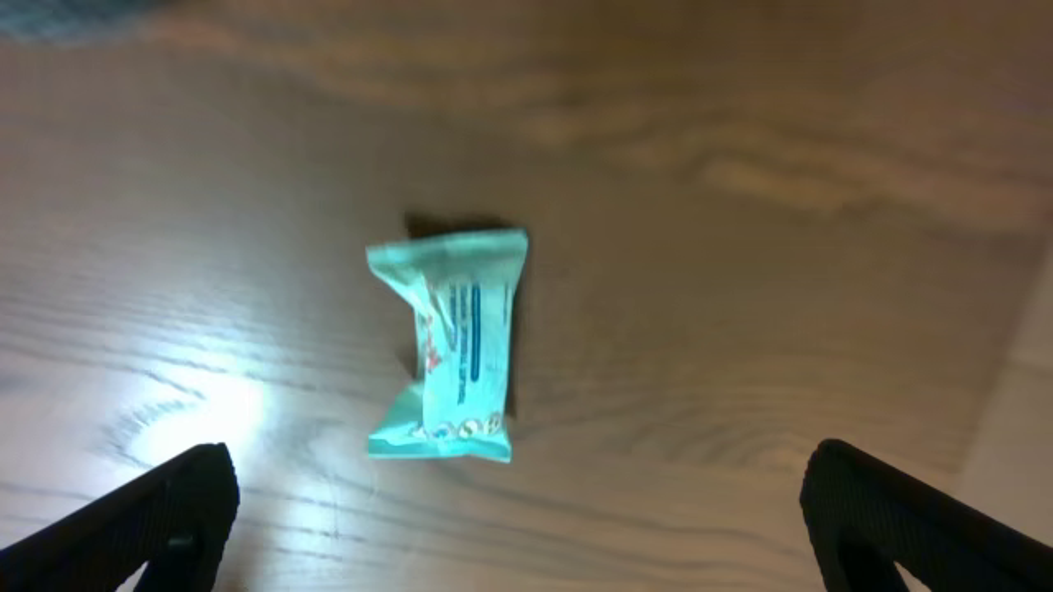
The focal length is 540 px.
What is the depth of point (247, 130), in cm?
26.8
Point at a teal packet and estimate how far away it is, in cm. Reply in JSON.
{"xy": [451, 272], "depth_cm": 26.7}
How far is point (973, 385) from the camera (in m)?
0.387
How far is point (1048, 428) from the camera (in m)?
0.399
